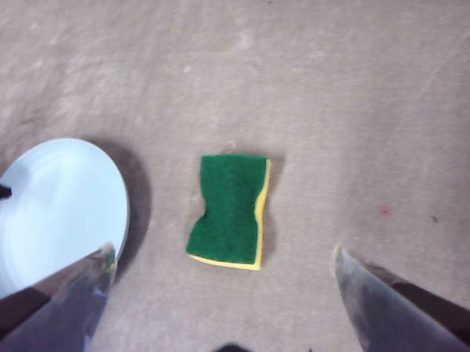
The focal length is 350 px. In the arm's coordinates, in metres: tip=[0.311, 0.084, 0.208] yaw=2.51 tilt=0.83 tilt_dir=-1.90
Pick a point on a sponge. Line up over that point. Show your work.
Sponge: pixel (231, 208)
Spot straight below the gripper: (293, 303)
Offset right in the image ≈ -0.044 m
Offset up in the image ≈ 0.077 m
Image right, in the arm's axes = (cos(yaw), sin(yaw)) = (cos(2.51), sin(2.51)) = (-0.807, 0.590)
Image up, in the arm's axes = (-sin(yaw), cos(yaw)) = (-0.590, -0.807)
Move = offset right × image right + offset up × image up = -0.044 × (-0.807, 0.590) + 0.077 × (-0.590, -0.807) = (-0.010, -0.088) m
New position = tip + move = (0.311, 0.084) + (-0.010, -0.088) = (0.301, -0.004) m
Length of the move = √((-0.010)² + (-0.088)²) = 0.089 m
Lined up to begin with (within 0.02 m)? 0.089 ≥ 0.02, so no
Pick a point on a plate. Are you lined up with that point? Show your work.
Plate: pixel (52, 215)
Spot straight below the gripper: (293, 303)
Offset right in the image ≈ -0.275 m
Offset up in the image ≈ 0.103 m
Image right, in the arm's axes = (cos(yaw), sin(yaw)) = (cos(2.51), sin(2.51)) = (-0.807, 0.590)
Image up, in the arm's axes = (-sin(yaw), cos(yaw)) = (-0.590, -0.807)
Move = offset right × image right + offset up × image up = -0.275 × (-0.807, 0.590) + 0.103 × (-0.590, -0.807) = (0.161, -0.245) m
New position = tip + move = (0.311, 0.084) + (0.161, -0.245) = (0.472, -0.161) m
Length of the move = √(0.161² + (-0.245)²) = 0.293 m
Lined up (within 0.02 m)? 0.293 ≥ 0.02, so no
